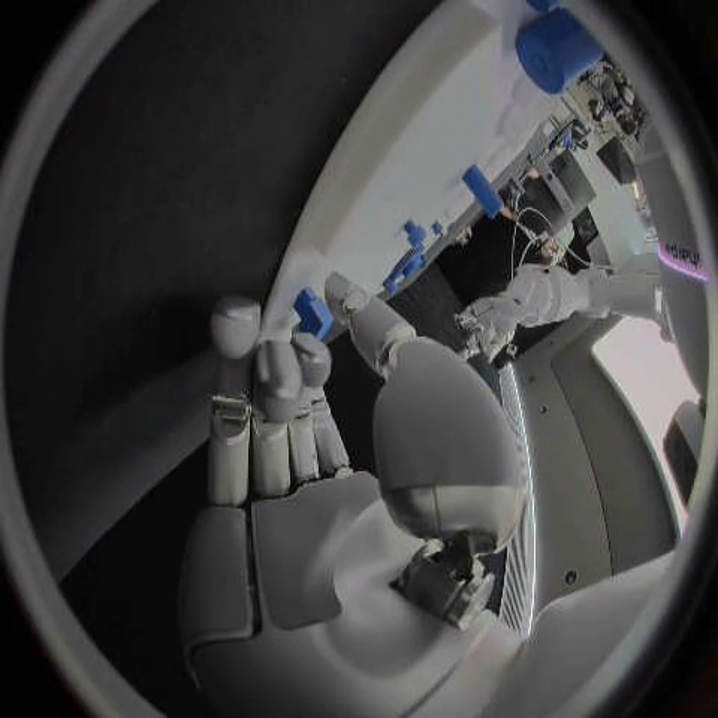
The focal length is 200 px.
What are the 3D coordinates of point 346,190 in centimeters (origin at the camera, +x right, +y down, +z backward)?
(-0.3, -5.1, -6.6)

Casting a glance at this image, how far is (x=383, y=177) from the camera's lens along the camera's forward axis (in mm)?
66

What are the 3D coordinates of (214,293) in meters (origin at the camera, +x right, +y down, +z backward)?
(-0.059, -0.022, -0.074)

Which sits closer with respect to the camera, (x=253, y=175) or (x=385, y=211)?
(x=253, y=175)

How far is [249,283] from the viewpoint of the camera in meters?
0.087

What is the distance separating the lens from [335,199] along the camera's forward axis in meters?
0.069

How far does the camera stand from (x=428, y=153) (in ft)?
0.229

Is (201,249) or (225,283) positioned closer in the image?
(201,249)

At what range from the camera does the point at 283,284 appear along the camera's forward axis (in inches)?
3.89

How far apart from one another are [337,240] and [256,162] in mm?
41

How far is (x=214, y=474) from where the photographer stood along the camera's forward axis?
0.226 feet

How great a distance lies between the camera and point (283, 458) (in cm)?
8.9

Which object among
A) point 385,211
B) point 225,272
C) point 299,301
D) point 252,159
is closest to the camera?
point 252,159

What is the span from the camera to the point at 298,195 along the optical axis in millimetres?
70

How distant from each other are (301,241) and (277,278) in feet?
0.073

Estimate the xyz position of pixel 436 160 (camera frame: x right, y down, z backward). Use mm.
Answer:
(42, -81, -80)

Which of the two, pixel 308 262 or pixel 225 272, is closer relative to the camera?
pixel 225 272

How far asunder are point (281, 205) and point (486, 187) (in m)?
0.154

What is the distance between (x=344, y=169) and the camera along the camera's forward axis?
6.3 centimetres

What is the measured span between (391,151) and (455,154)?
0.224ft

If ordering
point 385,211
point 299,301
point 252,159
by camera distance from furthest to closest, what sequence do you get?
1. point 299,301
2. point 385,211
3. point 252,159

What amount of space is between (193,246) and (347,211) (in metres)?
0.056
